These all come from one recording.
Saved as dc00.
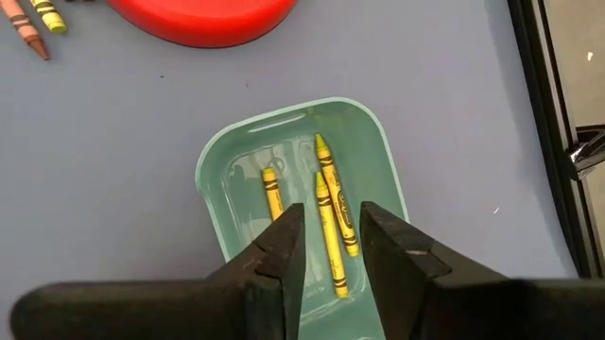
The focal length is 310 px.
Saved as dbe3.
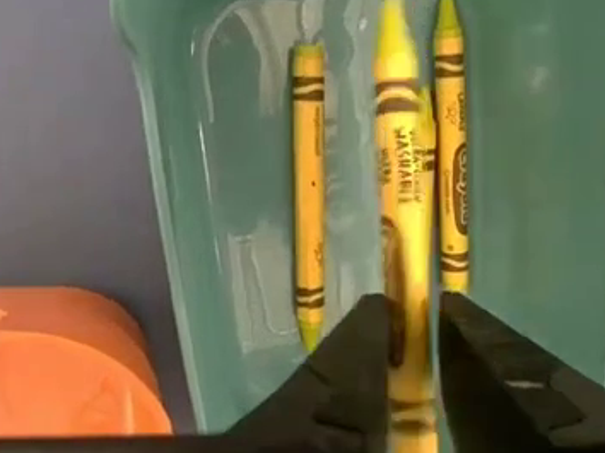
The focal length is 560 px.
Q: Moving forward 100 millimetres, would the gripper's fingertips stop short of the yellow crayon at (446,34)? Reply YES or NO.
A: NO.
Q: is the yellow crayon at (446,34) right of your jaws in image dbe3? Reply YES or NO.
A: YES.
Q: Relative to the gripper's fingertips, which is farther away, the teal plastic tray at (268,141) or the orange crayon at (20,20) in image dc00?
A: The orange crayon.
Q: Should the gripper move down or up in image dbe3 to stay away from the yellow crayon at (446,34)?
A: Down.
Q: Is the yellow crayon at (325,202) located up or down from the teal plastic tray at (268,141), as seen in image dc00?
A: Down.
